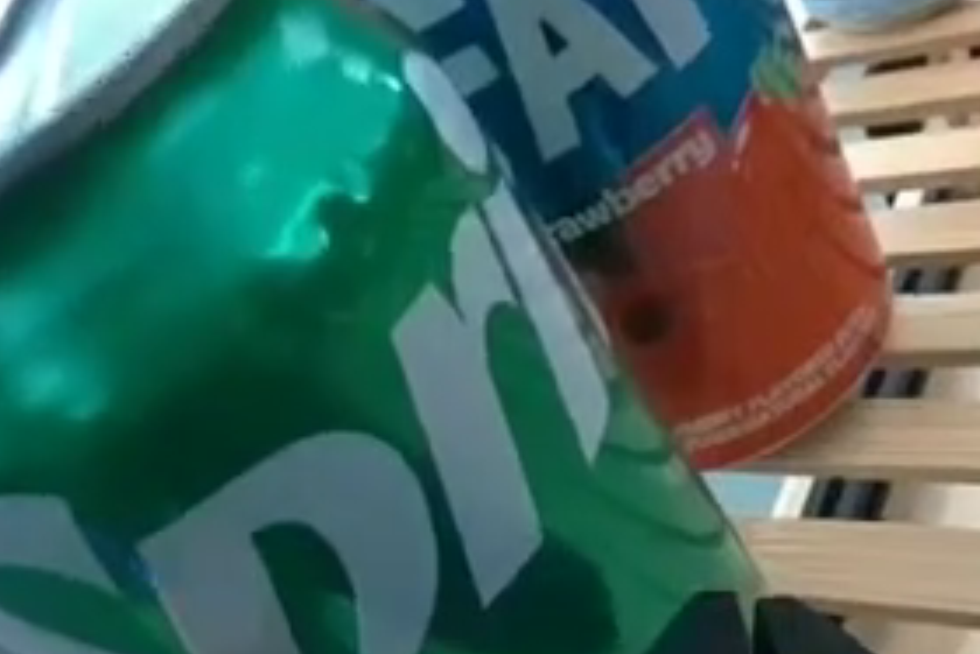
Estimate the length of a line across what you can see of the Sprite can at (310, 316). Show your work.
Physical span: about 6.0 cm
Endpoints: (11, 652), (477, 130)
Span in the image = sqrt((477 - 11)^2 + (652 - 130)^2) = 700 px
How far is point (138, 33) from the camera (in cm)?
8.1
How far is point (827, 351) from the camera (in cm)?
18.8
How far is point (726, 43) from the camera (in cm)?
15.4
